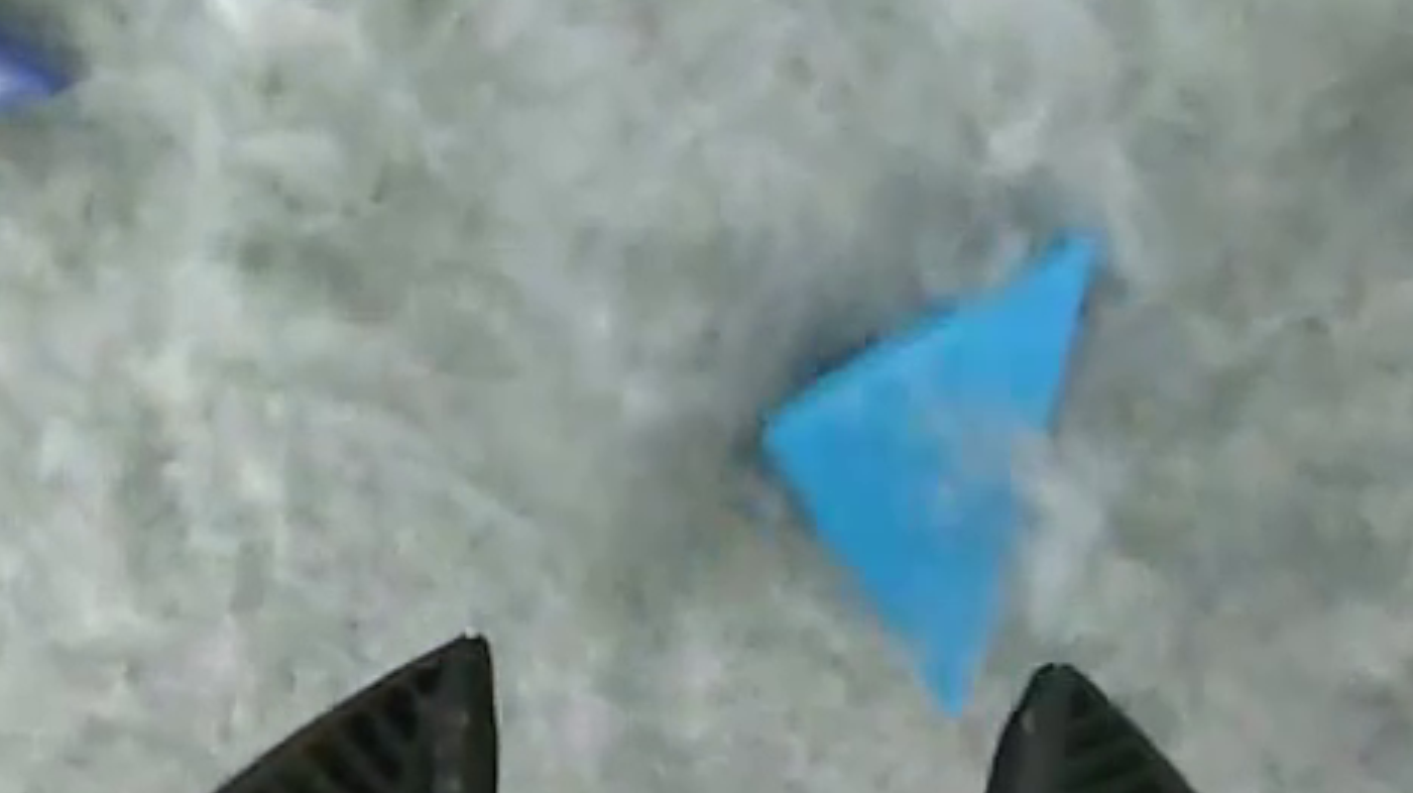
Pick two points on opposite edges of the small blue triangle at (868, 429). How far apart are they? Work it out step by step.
Physical size ≈ 2.4 cm
Opposite edges: (783, 403), (1011, 473)
Size in pixels = √((1011 − 783)² + (473 − 403)²) = 239 px
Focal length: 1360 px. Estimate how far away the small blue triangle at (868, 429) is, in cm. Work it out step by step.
Distance = focal length × physical size / size in pixels = 1360 × 2.4 / 239 = 13.7 cm
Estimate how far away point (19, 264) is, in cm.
12.9
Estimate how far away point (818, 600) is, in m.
0.143
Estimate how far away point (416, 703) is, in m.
0.117
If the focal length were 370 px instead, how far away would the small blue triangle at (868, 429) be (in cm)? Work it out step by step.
Distance = focal length × physical size / size in pixels = 370 × 2.4 / 239 = 3.7 cm
